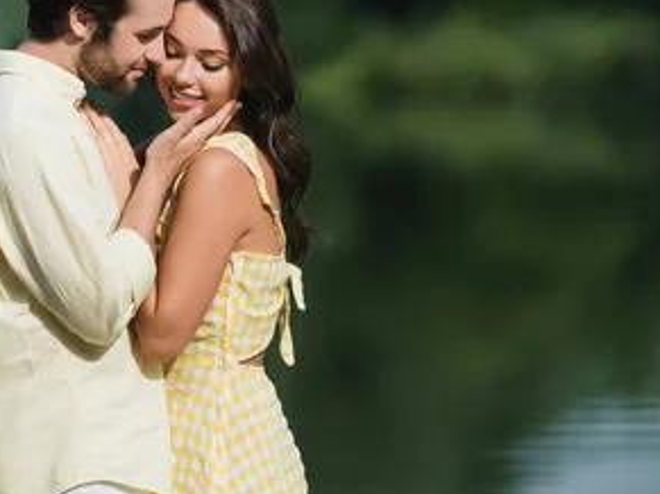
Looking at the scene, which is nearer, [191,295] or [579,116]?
[191,295]

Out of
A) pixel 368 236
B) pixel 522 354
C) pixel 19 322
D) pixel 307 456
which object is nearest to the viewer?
pixel 19 322

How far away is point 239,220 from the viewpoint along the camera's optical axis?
19.9ft

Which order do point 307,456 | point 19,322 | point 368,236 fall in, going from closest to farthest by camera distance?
1. point 19,322
2. point 307,456
3. point 368,236

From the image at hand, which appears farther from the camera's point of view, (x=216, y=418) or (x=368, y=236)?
(x=368, y=236)

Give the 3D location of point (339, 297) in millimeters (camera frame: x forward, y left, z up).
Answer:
(28810, -53, -300)

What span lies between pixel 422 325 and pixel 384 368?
316 cm

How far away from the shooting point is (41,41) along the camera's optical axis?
5.75m

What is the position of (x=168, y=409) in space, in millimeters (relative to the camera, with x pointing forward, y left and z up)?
(6151, 202, -204)

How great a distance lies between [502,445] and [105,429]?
43.4ft

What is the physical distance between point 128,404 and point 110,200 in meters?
0.24

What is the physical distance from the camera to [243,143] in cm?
615

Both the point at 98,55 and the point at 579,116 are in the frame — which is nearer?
the point at 98,55

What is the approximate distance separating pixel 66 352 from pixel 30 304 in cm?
7

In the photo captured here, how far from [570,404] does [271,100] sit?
14.8 m

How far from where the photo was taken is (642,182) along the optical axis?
4547 centimetres

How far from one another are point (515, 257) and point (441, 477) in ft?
50.8

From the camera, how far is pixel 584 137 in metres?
63.0

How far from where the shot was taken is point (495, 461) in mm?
18110

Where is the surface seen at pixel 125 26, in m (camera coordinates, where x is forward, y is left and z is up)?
(5.71, 0.24, 0.26)

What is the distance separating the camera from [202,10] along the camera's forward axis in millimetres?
6110

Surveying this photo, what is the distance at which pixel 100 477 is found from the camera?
5686 millimetres

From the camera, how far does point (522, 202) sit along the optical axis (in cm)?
4113
